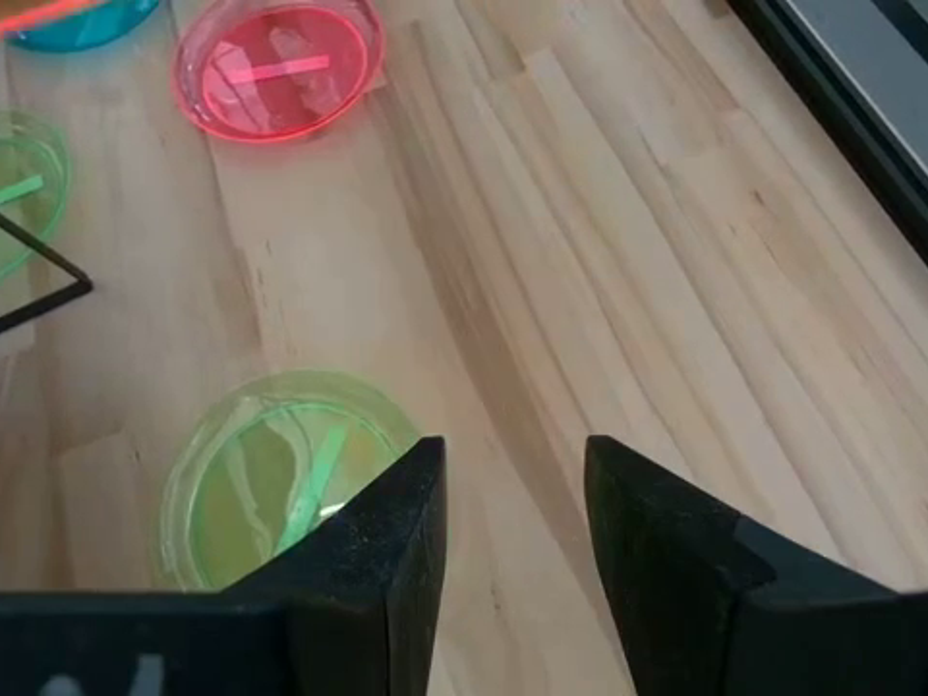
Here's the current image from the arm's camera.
fingers -> the green plate seen at (285,474): lateral, vertical, depth? I need it in inches. Answer in JSON. Positive means left and up and forward. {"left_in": 4.4, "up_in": -5.2, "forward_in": 8.4}
